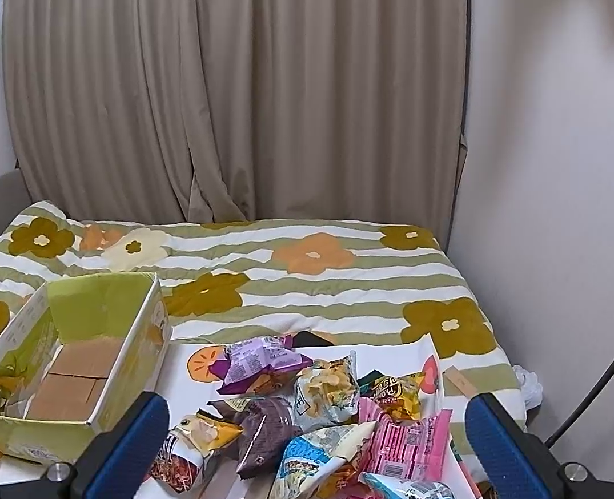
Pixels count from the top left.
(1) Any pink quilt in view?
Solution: No
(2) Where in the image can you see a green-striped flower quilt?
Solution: <314, 273>
